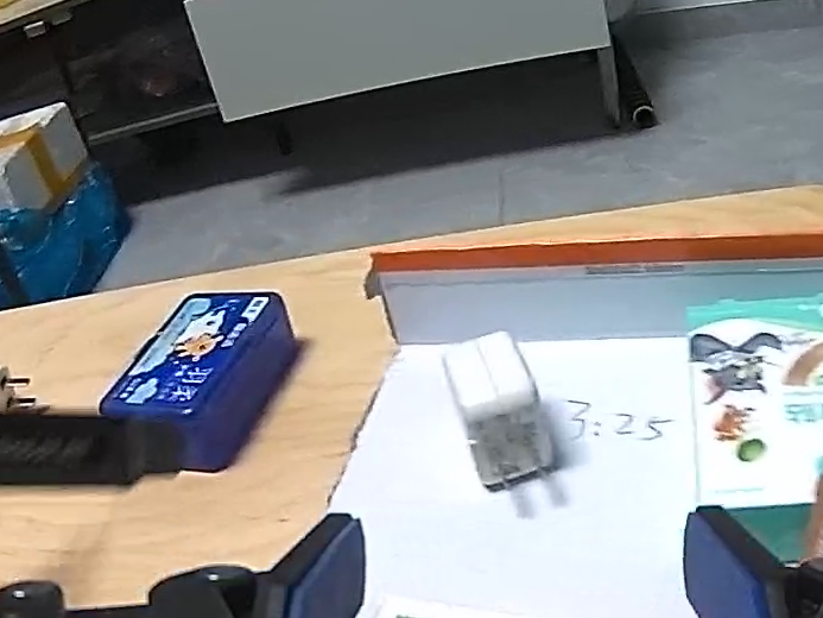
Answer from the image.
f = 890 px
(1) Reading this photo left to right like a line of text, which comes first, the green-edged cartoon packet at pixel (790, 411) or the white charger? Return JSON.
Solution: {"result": "the white charger"}
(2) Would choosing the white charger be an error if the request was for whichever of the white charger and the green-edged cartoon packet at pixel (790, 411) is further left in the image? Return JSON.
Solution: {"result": "no"}
